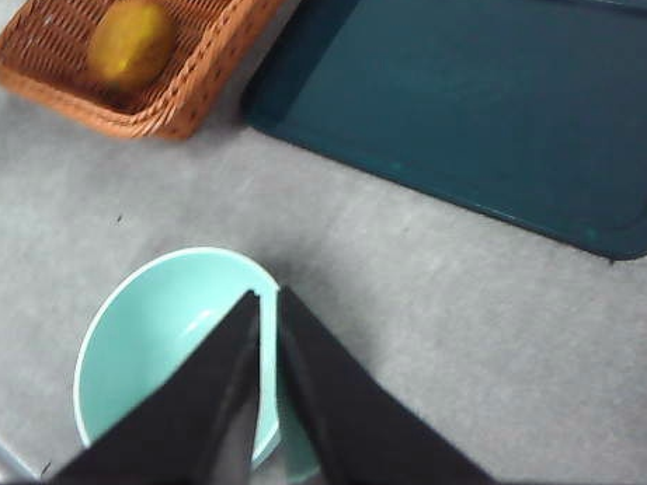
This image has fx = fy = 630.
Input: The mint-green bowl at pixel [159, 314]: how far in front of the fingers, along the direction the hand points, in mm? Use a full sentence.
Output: Along the tool axis, the mint-green bowl at pixel [159, 314] sits beyond the tool tip by 208 millimeters.
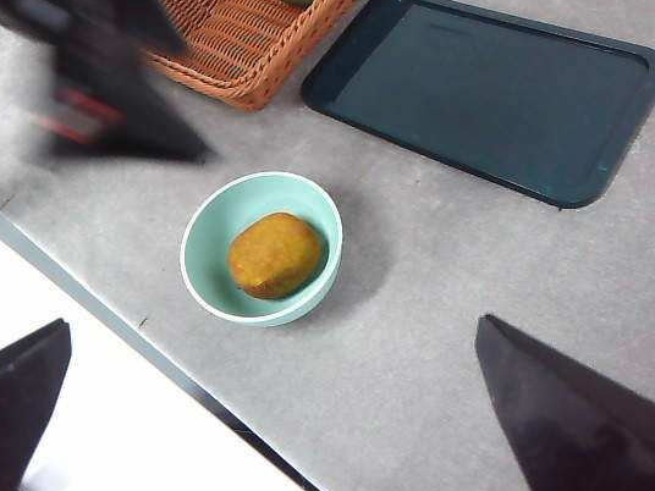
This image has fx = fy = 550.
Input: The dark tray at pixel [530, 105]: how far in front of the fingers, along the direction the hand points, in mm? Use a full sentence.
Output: Along the tool axis, the dark tray at pixel [530, 105] sits beyond the tool tip by 341 millimeters.
